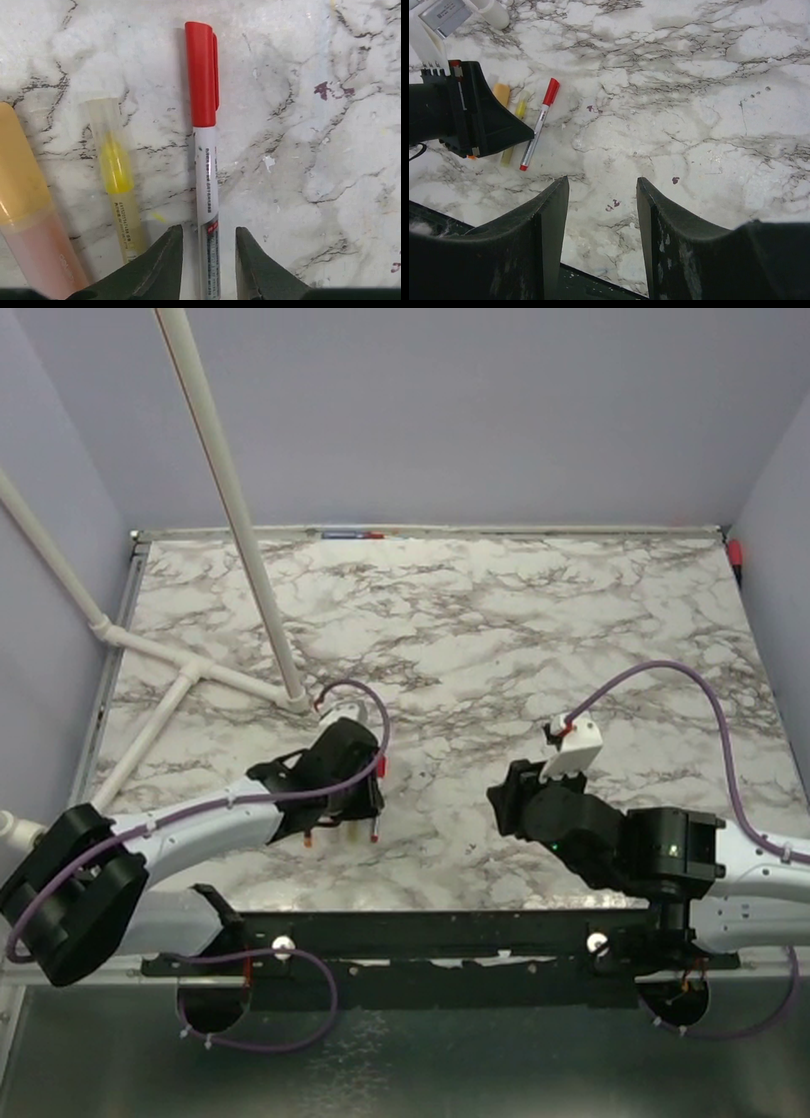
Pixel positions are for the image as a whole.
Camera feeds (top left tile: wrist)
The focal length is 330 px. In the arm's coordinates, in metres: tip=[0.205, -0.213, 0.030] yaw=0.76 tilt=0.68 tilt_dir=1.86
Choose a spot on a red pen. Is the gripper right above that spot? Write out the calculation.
Red pen: at (205, 159)
Where the gripper would land: (203, 226)
Offset right in the image ≈ 0.001 m
Offset up in the image ≈ 0.032 m
Image right, in the arm's axes = (cos(yaw), sin(yaw)) = (cos(0.76), sin(0.76)) = (0.725, 0.689)
Image up, in the arm's axes = (-sin(yaw), cos(yaw)) = (-0.689, 0.725)
Move = offset right · image right + offset up · image up = 0.001 · (0.725, 0.689) + 0.032 · (-0.689, 0.725) = (-0.021, 0.024) m
Goal = tip + move = (0.205, -0.213) + (-0.021, 0.024) = (0.184, -0.189) m
Length of the move = √((-0.021)² + 0.024²) = 0.032 m
Lined up (within 0.02 m)? 0.032 ≥ 0.02, so no
